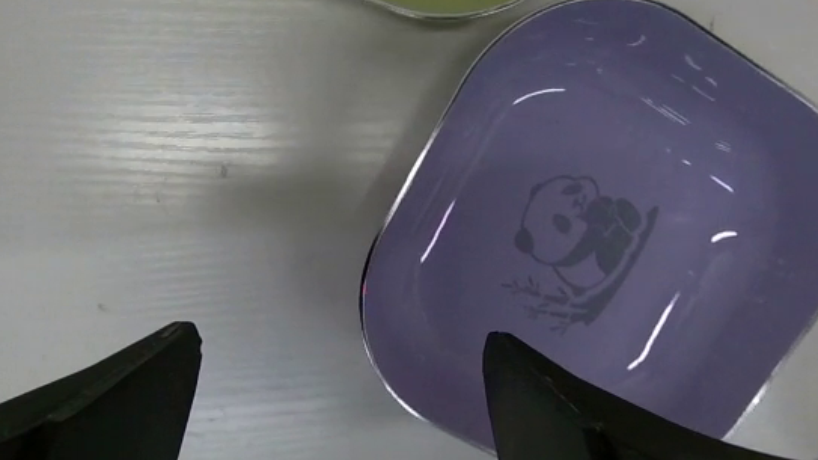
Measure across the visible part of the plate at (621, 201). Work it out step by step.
True size ≈ 14.7 cm
Edges: (428, 146), (790, 351)
Size in pixels = √((790 - 428)² + (351 - 146)²) = 416 px
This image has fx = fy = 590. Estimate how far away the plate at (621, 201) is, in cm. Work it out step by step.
Depth = focal length · true size / size in pixels = 590 · 14.7 / 416 = 20.8 cm
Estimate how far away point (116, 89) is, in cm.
19.1
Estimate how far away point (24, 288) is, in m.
0.204
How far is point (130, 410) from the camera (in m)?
0.109
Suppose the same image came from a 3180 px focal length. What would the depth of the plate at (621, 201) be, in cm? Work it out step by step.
Depth = focal length · true size / size in pixels = 3180 · 14.7 / 416 = 112.4 cm
